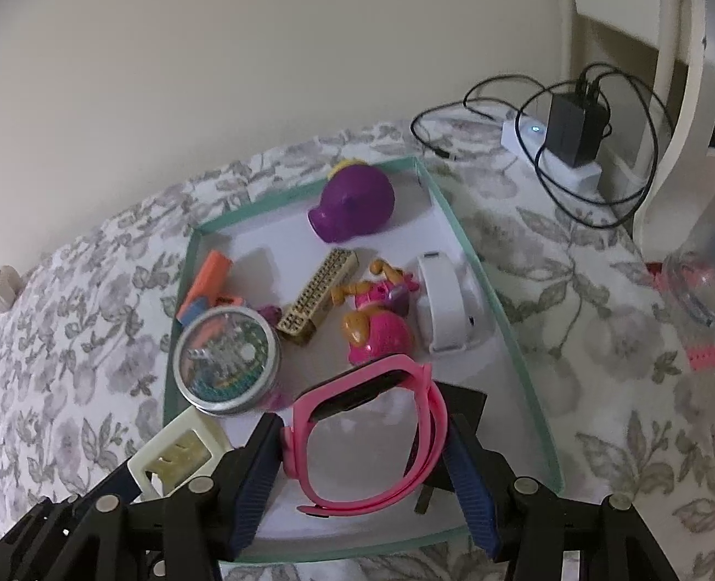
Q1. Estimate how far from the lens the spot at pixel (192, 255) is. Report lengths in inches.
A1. 11.4 inches.

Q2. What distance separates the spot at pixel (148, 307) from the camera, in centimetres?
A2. 30.0 centimetres.

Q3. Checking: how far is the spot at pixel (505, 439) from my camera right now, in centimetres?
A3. 16.4 centimetres.

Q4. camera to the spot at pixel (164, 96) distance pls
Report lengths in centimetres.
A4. 37.1 centimetres.

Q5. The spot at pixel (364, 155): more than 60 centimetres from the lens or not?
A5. No.

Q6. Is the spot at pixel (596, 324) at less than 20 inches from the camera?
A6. Yes.

